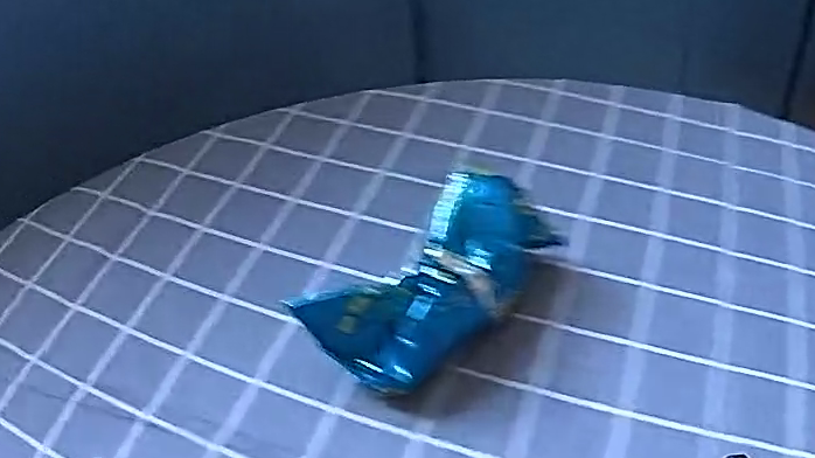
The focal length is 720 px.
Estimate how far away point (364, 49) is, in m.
0.45
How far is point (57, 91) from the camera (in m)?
0.33
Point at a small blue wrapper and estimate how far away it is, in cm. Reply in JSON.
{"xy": [396, 332], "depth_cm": 20.1}
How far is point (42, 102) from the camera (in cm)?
33.1
